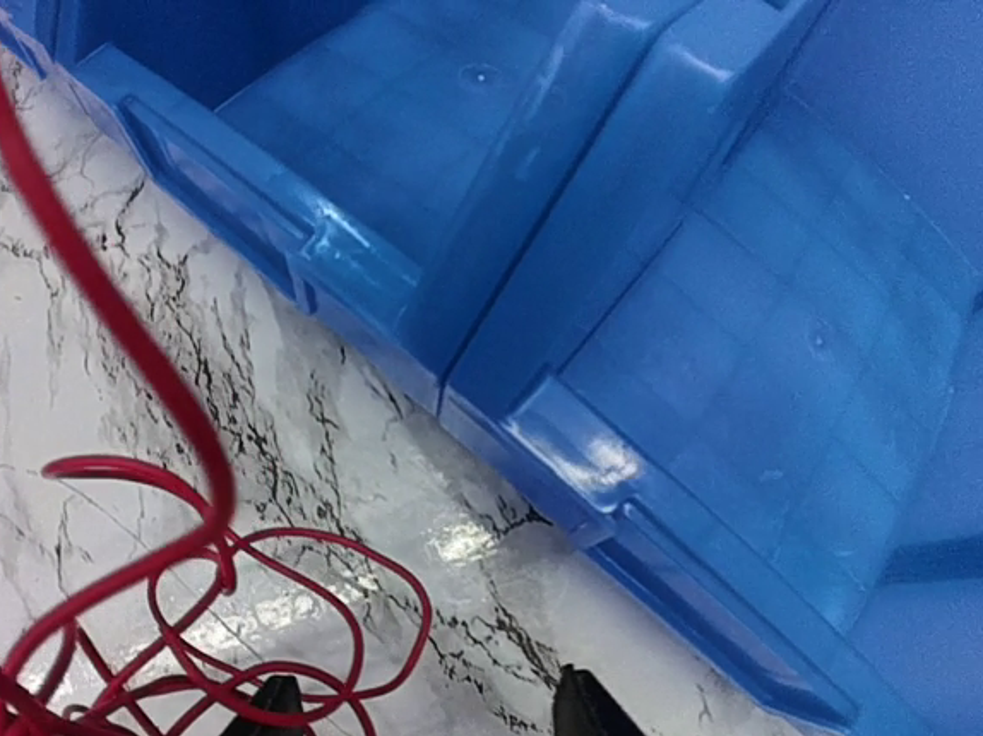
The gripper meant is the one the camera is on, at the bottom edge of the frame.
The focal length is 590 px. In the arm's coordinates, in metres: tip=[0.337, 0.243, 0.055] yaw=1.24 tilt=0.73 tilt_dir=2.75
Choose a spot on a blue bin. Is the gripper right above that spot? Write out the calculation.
Blue bin: at (723, 368)
Spot straight below the gripper: (420, 662)
Error right in the image ≈ 0.093 m
Error up in the image ≈ 0.080 m
Image right, in the arm's axes = (cos(yaw), sin(yaw)) = (cos(1.24), sin(1.24)) = (0.325, 0.946)
Image up, in the arm's axes = (-sin(yaw), cos(yaw)) = (-0.946, 0.325)
Move = error right × image right + error up × image up = 0.093 × (0.325, 0.946) + 0.080 × (-0.946, 0.325) = (-0.045, 0.114) m
New position = tip + move = (0.337, 0.243) + (-0.045, 0.114) = (0.292, 0.357) m
Distance to move = √((-0.045)² + 0.114²) = 0.123 m
Lined up (within 0.02 m)? 0.123 ≥ 0.02, so no
